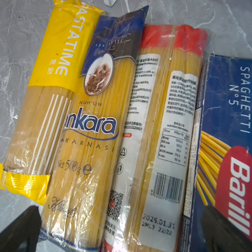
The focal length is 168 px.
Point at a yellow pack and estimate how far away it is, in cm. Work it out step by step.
Pixel: (49, 103)
Edges: (13, 193), (87, 3)
Size in the image = sqrt((87 - 13)^2 + (193 - 3)^2) = 204 px
True size: about 25.8 cm
Depth = focal length * true size / size in the image = 168 * 25.8 / 204 = 21.2 cm
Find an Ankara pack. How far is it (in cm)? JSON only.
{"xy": [94, 133], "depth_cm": 17.5}
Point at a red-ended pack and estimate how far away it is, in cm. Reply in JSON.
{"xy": [161, 128], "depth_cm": 17.0}
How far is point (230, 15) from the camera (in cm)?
23.3
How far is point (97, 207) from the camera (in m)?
0.155
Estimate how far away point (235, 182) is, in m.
0.137
